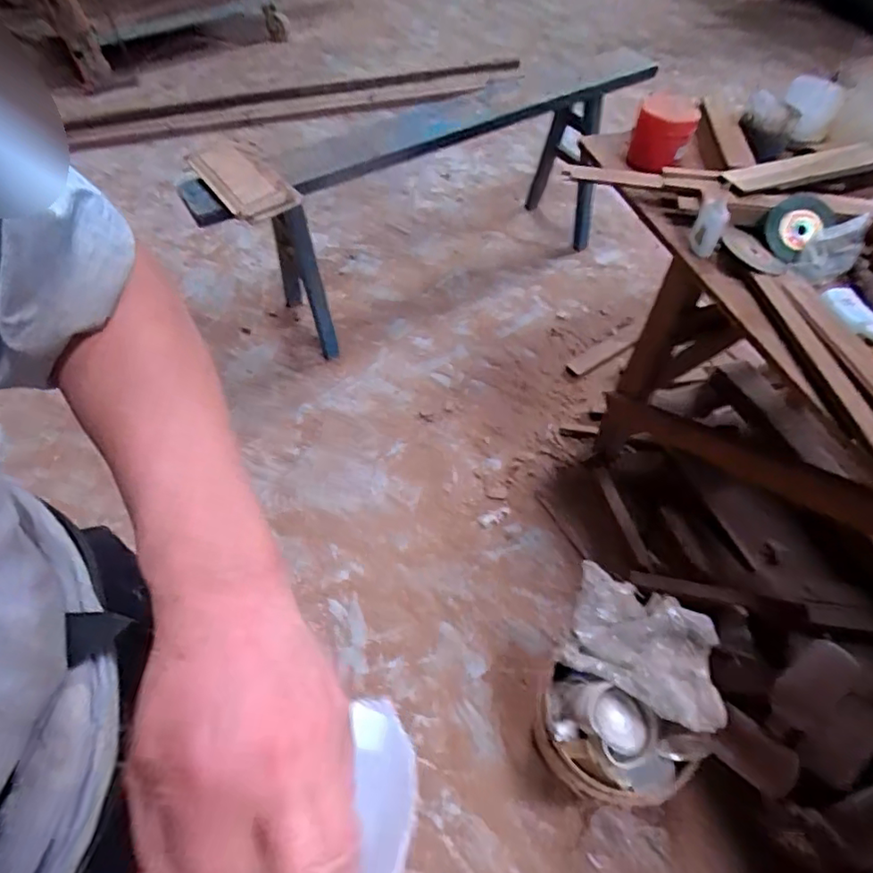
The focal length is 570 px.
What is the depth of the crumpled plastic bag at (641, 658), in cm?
88.8
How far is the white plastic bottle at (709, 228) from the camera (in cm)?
85.1
